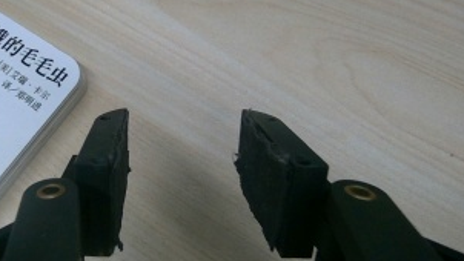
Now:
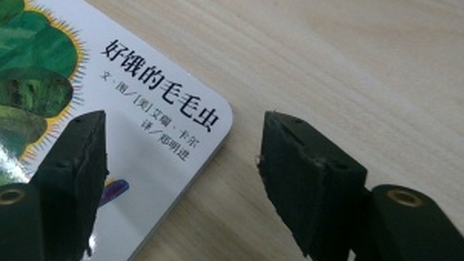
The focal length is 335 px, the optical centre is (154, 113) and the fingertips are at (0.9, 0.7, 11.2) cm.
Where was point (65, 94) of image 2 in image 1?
out of view
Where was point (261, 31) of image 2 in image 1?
[115, 8]
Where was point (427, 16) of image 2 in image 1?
out of view
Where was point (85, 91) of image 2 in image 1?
out of view
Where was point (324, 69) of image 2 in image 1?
[165, 35]
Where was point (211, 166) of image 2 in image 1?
[67, 118]
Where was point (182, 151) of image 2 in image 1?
[35, 103]
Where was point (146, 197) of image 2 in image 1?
[3, 144]
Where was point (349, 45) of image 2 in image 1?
[185, 15]
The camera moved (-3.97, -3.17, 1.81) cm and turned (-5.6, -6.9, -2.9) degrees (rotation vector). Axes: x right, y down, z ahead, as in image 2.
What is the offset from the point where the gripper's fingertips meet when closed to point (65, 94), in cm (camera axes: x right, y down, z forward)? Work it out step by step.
Match in image 1: out of view, so can't triangulate
Depth ≈ 13.0 cm
Right of the camera = (x - centre x) × depth / focal length = (65 - 154) × 13.0 / 335 = -3.5 cm
Down from the camera = (y - centre y) × depth / focal length = (94 - 113) × 13.0 / 335 = -0.7 cm
From the fingertips = (right, down, depth) - fingertips = (-3.5, -0.7, 13.0) - (0.9, 0.7, 11.2) = (-4.4, -1.4, 1.8) cm
If I closed now, would that point be between the fingertips? no
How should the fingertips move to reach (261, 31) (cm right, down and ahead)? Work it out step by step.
Match in image 1: (115, 8)
Lens distortion: small
Without the rotation = (115, 8) rotated by (5.6, 6.9, 2.9) degrees = (161, -29)
Disparity in x = 161 - 261 = -100 px
Pixels from centre = 161 - 154 = 7 px
Depth = (focal length × move right - pixels from centre × move ahead) / disparity = (335 × (-3.97) - 7 × 1.81) / (-100) = (-1329.95 - 12.67) / (-100) = -1342.62 / (-100) = 13.4 cm
Right of the camera = (x - centre x) × depth / focal length = (261 - 154) × 13.4 / 335 = 4.3 cm
Down from the camera = (y - centre y) × depth / focal length = (31 - 113) × 13.4 / 335 = -3.3 cm
From the fingertips = (right, down, depth) - fingertips = (4.3, -3.3, 13.4) - (0.9, 0.7, 11.2) = (3.4, -4.0, 2.2) cm
If I closed now, would that point be between the fingertips? no
